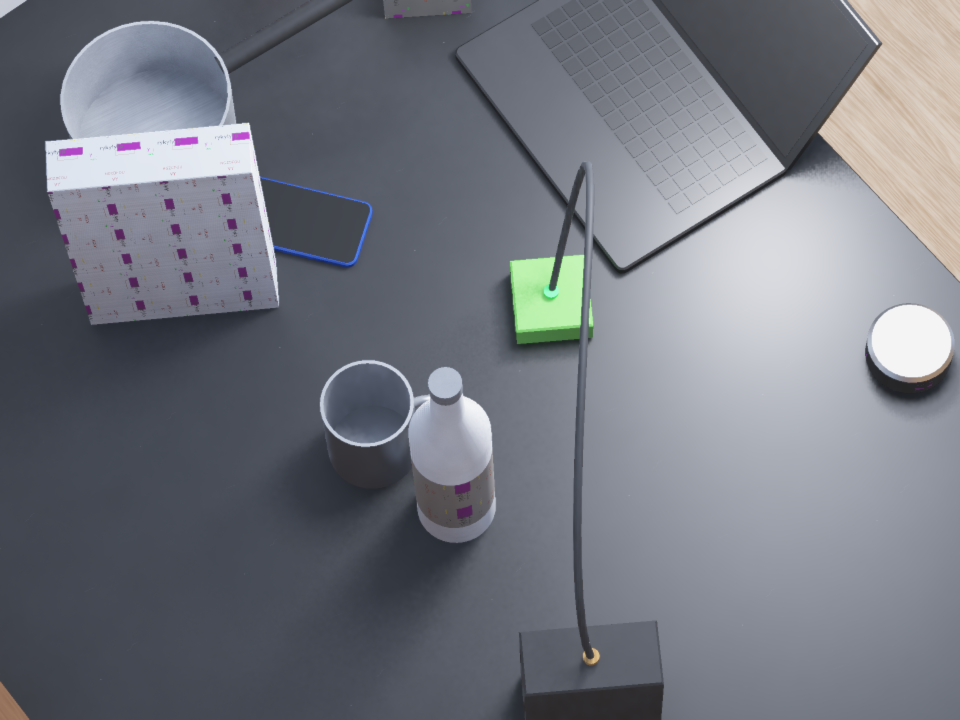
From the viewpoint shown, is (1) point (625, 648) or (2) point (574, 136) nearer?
(1) point (625, 648)

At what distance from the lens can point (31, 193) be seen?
129.74 inches

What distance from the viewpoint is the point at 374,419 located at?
3180mm

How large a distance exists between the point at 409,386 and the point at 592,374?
0.213 metres

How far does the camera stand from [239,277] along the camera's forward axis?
10.383 ft

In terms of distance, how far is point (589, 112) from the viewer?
10.834 ft

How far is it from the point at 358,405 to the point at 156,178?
347mm

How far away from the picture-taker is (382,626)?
309.8 centimetres

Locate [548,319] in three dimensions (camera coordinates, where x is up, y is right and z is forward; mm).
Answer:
(40, 67, 3189)

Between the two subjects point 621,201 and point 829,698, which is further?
point 621,201

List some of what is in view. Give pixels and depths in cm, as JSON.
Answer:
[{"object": "laptop", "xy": [667, 102], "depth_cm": 330.3}, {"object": "phone", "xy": [315, 223], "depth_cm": 326.4}]

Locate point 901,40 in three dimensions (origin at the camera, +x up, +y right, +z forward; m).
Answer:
(0.433, 0.572, 4.404)

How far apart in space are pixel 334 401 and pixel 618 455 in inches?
11.11

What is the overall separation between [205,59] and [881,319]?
2.392 ft

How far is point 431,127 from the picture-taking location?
10.871ft

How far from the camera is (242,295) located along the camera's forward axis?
320.3 cm

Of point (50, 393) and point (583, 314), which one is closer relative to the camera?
point (583, 314)

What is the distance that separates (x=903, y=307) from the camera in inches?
125.18
